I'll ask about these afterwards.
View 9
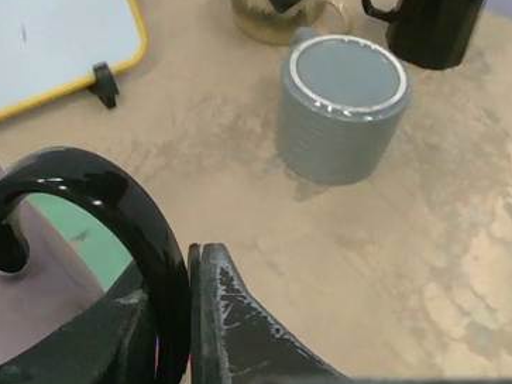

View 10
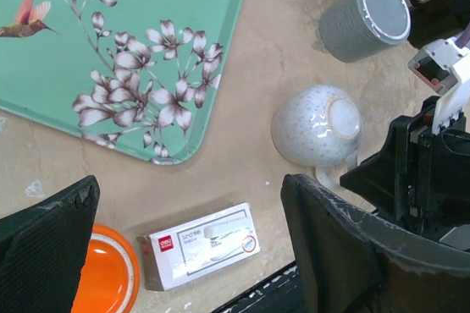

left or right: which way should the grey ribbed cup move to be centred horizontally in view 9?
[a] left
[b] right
[a]
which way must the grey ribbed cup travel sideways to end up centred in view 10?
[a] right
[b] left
[b]
